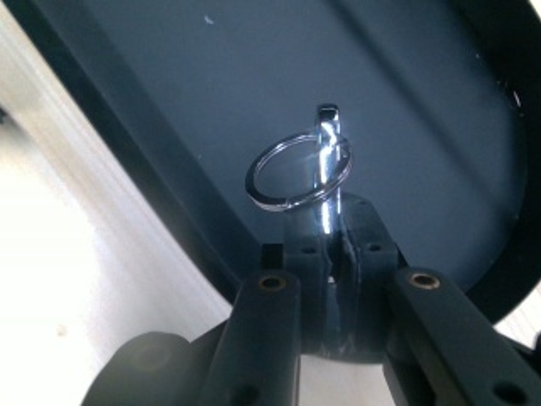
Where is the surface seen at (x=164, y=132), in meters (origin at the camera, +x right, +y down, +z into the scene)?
(-0.045, -0.030, 0.160)

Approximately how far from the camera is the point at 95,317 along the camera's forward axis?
0.163 metres

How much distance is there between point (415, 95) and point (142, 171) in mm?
123

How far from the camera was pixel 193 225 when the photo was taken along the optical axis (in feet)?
0.529

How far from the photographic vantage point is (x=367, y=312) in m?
0.079

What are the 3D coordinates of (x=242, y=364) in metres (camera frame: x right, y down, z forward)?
(-0.004, 0.024, 0.054)

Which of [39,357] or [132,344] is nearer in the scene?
[132,344]

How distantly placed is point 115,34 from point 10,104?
0.054 meters

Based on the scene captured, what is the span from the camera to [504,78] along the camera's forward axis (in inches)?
6.09

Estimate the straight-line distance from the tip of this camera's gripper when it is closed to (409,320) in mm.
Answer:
51

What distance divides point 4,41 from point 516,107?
223 millimetres

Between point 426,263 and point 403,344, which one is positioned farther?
point 426,263

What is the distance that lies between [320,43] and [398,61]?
3.5cm

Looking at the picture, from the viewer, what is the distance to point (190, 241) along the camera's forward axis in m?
0.162

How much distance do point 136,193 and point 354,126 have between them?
9.9 cm

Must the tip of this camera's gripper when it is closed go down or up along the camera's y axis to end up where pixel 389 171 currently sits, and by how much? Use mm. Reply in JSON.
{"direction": "up", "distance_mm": 22}

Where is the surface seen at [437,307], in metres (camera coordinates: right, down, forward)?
(0.029, 0.018, 0.063)

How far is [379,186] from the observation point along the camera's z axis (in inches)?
6.27

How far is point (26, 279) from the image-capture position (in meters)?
0.164

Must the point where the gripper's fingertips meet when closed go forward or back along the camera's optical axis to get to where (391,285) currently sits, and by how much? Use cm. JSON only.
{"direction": "back", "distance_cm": 3.9}

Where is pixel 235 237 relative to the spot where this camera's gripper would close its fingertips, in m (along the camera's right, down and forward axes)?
(-0.030, 0.007, 0.050)

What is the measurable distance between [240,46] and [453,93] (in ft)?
0.312

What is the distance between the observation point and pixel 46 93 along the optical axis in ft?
0.531

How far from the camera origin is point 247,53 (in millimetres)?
158
